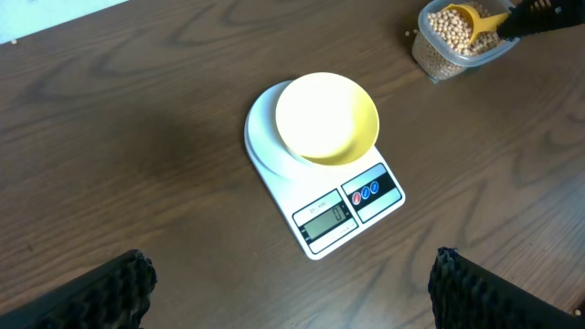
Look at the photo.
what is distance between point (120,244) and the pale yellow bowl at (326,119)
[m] 0.291 m
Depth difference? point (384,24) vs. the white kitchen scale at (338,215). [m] 0.141 m
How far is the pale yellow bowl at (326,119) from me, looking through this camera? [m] 0.385 m
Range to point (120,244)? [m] 0.343 m
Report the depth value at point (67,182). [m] 0.360 m
